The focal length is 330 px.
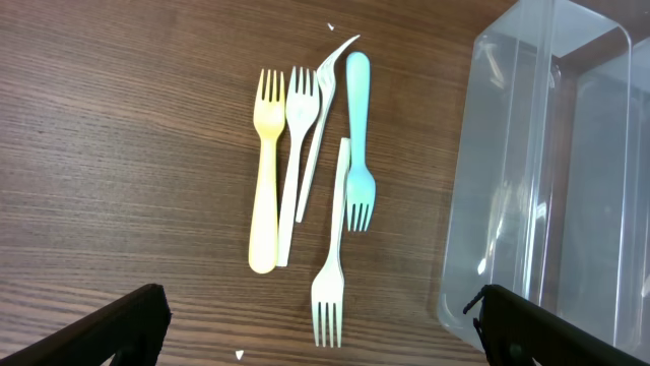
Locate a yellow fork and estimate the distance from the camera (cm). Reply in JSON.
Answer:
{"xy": [266, 174], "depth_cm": 26.1}

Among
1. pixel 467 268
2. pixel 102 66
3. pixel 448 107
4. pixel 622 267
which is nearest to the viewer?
pixel 102 66

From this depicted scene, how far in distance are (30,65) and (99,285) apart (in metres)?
0.163

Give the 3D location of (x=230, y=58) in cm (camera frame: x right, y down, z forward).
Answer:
(-7.9, -10.3, 27.0)

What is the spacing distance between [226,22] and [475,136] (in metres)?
0.245

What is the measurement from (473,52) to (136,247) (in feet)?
1.162

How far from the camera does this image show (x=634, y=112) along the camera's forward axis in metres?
0.373

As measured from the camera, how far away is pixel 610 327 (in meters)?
0.340

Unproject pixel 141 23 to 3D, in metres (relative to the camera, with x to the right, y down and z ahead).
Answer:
(-0.144, -0.125, 0.256)

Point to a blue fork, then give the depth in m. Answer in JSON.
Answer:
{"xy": [358, 142], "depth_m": 0.286}

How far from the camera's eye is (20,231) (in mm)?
219

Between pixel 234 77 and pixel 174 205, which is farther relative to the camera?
pixel 234 77

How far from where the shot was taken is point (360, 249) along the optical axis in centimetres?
27.9

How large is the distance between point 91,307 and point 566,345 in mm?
268

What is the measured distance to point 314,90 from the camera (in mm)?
277

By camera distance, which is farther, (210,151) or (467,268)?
(467,268)

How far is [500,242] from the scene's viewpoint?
0.238 m

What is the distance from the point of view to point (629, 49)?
1.038 ft

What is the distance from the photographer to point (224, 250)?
0.824 ft
